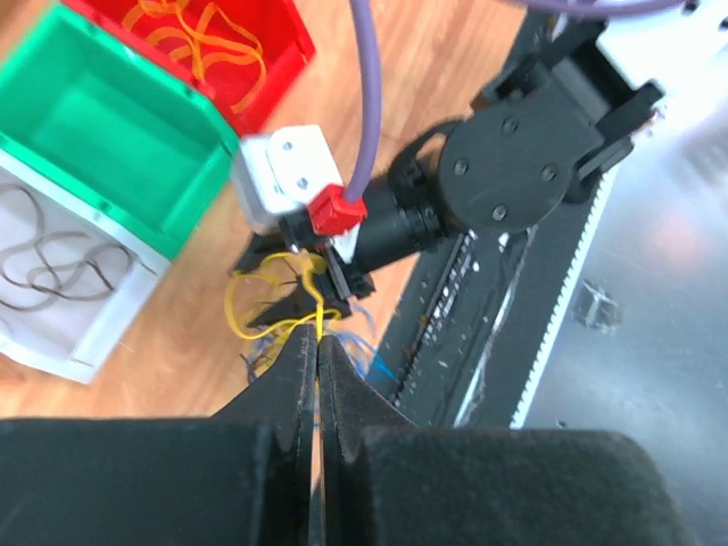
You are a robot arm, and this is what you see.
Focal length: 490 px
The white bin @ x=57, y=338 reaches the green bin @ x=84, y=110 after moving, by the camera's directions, 1.0 centimetres right, 20.6 centimetres up and 2.7 centimetres forward.
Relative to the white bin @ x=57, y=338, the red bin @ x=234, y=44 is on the right in the image.
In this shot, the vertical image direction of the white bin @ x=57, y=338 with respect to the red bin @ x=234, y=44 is down.
